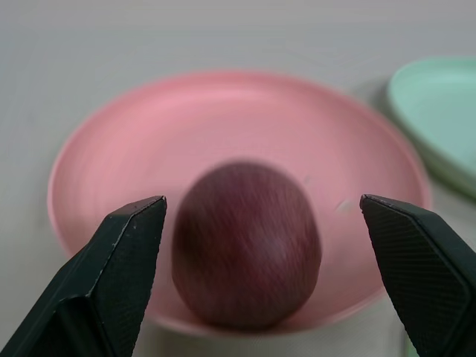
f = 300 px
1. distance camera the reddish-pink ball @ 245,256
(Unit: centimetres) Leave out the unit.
8.9
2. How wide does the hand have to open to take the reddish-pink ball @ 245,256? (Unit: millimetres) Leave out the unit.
52
